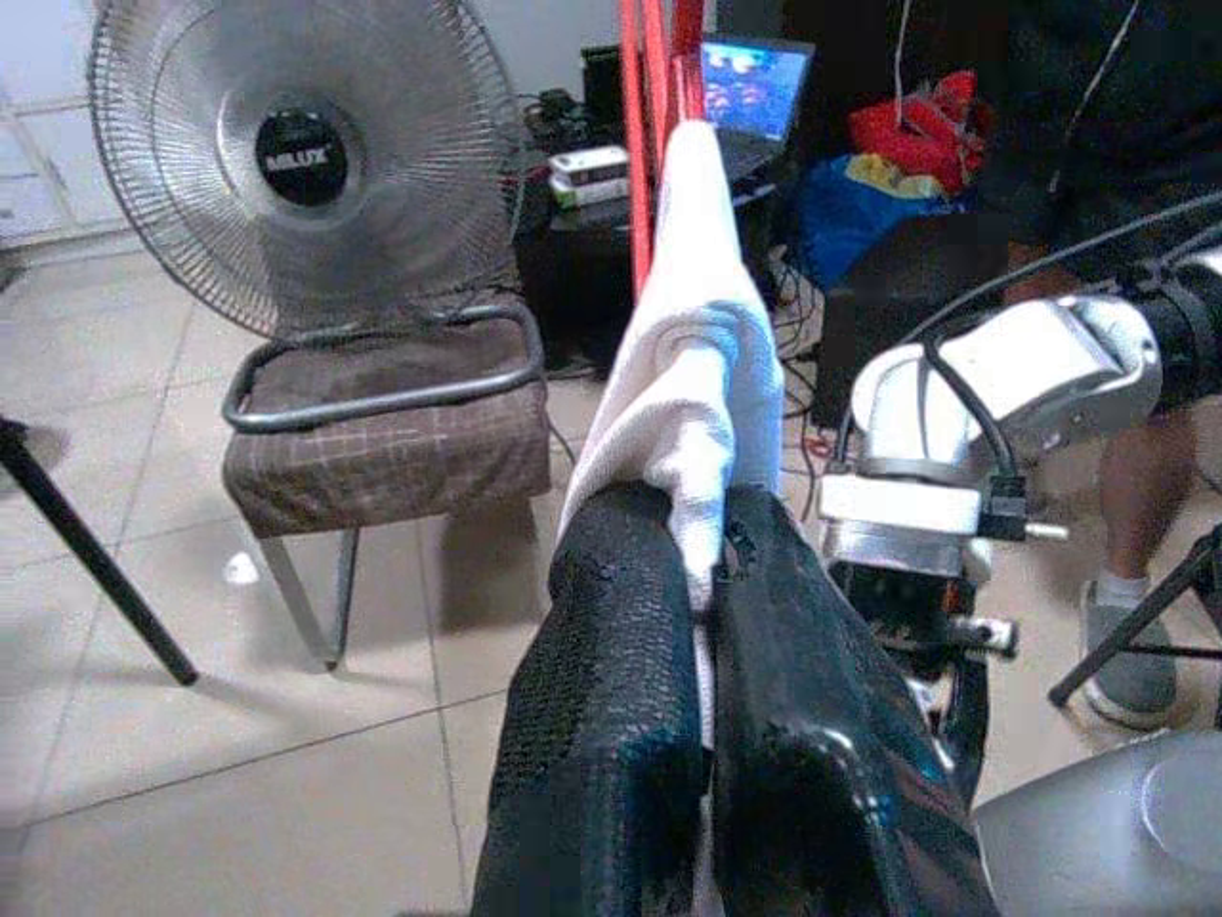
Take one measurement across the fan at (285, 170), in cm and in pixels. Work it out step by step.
True size ≈ 46.1 cm
Edge pixels: (107, 170), (510, 170)
Apparent size = 510 − 107 = 403 px
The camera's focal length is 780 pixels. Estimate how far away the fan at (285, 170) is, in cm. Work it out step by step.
Distance = focal length × true size ÷ apparent size = 780 × 46.1 ÷ 403 = 89.2 cm
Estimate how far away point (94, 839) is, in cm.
103.3
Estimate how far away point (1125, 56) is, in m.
0.842
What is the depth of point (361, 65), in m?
0.849
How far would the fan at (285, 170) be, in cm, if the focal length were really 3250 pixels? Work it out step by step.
Distance = focal length × true size ÷ apparent size = 3250 × 46.1 ÷ 403 = 371.8 cm
